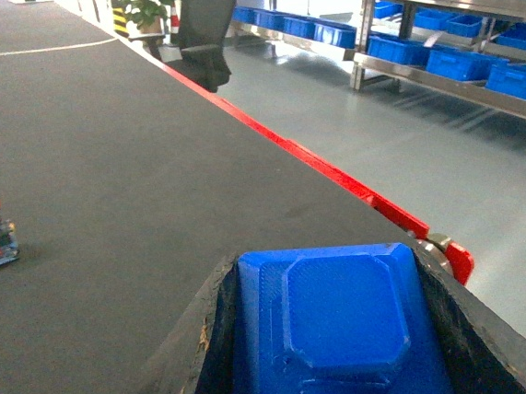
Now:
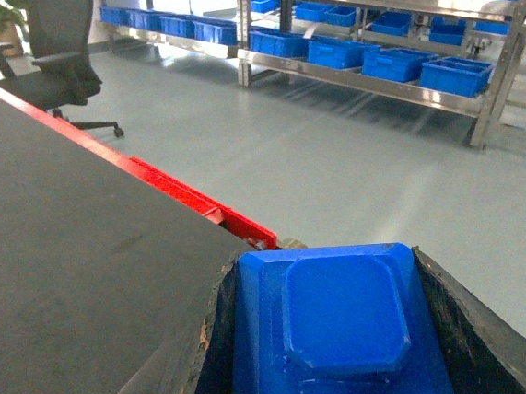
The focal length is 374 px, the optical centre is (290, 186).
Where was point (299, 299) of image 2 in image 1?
on the gripper
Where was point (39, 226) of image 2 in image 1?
[223, 185]
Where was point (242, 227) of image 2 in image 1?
[394, 216]
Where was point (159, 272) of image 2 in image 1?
[328, 239]
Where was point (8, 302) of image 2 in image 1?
[211, 240]
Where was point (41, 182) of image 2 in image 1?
[218, 150]
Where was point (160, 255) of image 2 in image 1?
[327, 226]
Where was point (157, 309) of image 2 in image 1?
hidden
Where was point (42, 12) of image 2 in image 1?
[192, 9]
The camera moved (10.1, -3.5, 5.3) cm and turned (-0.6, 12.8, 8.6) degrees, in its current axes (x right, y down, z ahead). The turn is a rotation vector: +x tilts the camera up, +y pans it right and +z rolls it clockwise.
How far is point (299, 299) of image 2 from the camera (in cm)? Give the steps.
In image 1: it moves with the camera, so can't triangulate
Depth by eye ≈ 7.8 cm
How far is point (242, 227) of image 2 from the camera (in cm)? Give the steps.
In image 1: (394, 216)
Lens distortion: small
With the camera's turn undone = (394, 216) rotated by (0.6, -12.8, -8.6) degrees = (311, 202)
Disparity in x = 311 - 242 = 69 px
Pixels from centre = 311 - 290 = 21 px
Depth = (focal length · move right - pixels from centre · move ahead) / disparity = (374 · 10.1 - 21 · 5.3) / 69 = (3777.4 - 111.3) / 69 = 3666.1 / 69 = 53.1 cm
